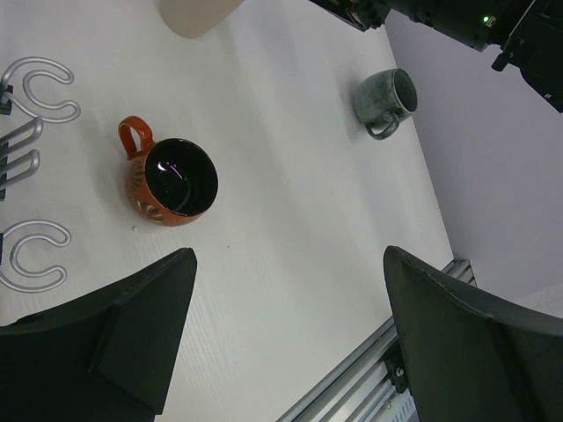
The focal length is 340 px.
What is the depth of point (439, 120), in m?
0.777
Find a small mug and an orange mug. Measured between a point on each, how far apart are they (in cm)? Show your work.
Small mug: pixel (385, 98), depth ≈ 55.6 cm
Orange mug: pixel (171, 179), depth ≈ 35.0 cm
Difference in the image plane ≈ 31.7 cm
Depth difference = 55.6 - 35.0 = 20.6 cm
Straight-line distance = √(difference in the image plane² + depth difference²) = √(31.7² + 20.6²) = 37.8 cm
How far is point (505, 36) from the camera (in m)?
0.267
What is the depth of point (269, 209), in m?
0.446
